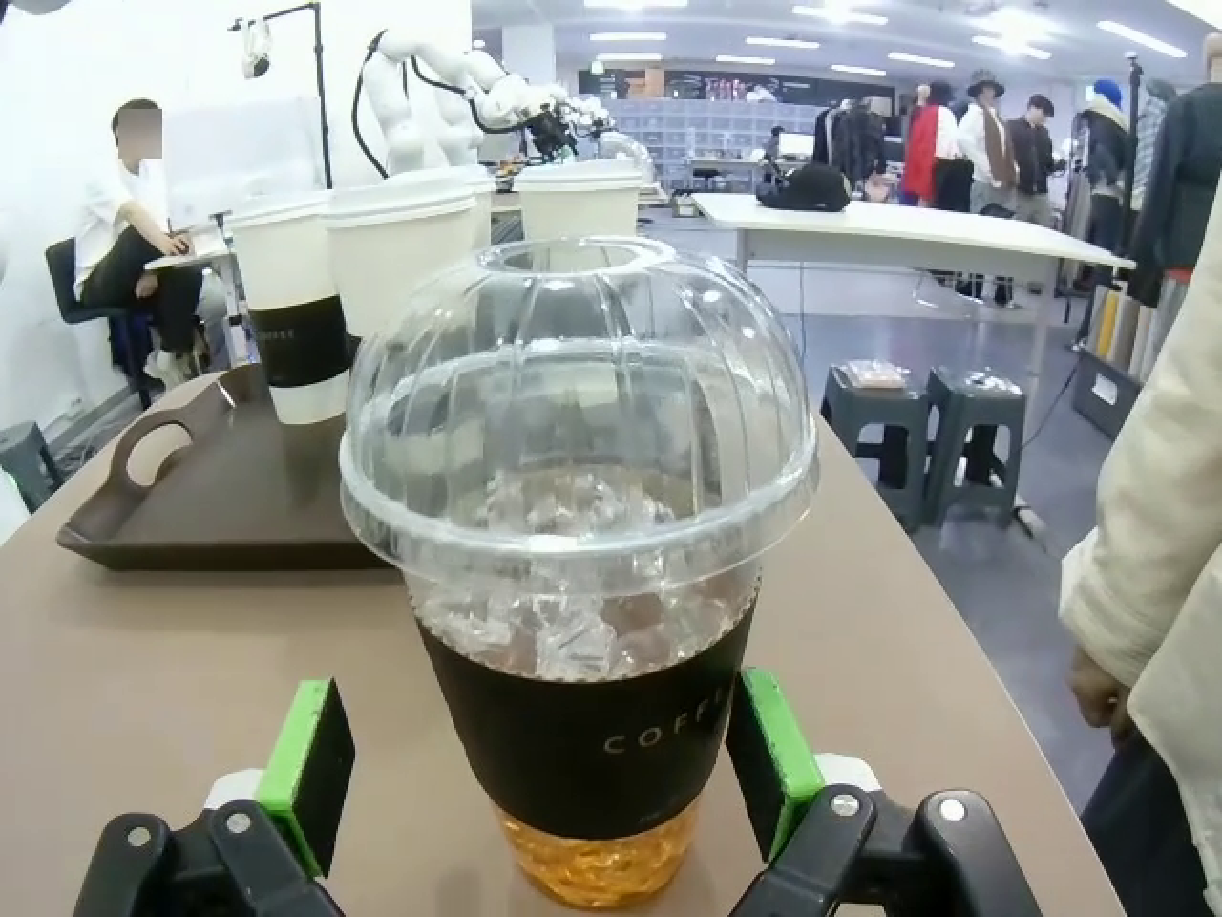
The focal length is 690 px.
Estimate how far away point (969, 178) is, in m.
4.096
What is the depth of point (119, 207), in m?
2.071
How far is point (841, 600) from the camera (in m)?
0.306
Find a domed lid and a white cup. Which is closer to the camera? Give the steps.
Domed lid: pixel (579, 411), depth ≈ 10.4 cm
White cup: pixel (277, 230), depth ≈ 41.5 cm
Comparison: 10.4 < 41.5
Closer to the camera: domed lid
